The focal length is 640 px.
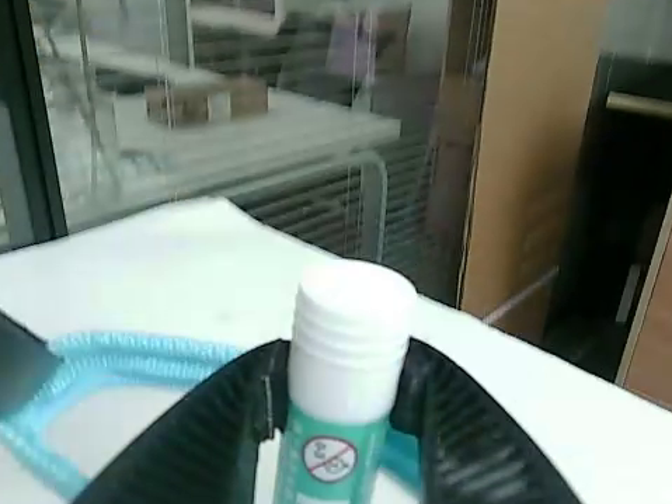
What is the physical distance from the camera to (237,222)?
2.327 feet

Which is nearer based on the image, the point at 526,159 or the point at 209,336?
the point at 209,336

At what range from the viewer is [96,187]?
71.4 cm

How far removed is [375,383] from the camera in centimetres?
12.1

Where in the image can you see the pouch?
[62,353]

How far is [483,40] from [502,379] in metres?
0.77

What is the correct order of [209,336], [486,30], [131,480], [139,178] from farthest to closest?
[486,30], [139,178], [209,336], [131,480]

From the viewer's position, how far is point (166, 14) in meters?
0.70

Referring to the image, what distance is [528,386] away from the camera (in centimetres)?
46.7

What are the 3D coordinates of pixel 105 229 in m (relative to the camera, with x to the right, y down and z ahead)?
(-0.247, -0.024, 0.688)

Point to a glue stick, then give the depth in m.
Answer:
(351,323), 0.116 m

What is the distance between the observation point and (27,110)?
2.081 feet

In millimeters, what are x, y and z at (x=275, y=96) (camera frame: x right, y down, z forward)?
(-81, -208, 853)

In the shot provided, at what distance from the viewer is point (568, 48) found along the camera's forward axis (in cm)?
128.5

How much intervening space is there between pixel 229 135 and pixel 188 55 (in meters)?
0.12

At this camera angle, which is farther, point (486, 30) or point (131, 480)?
point (486, 30)

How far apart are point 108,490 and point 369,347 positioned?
0.05 meters

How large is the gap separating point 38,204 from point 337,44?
0.46m

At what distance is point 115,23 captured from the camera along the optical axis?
668mm
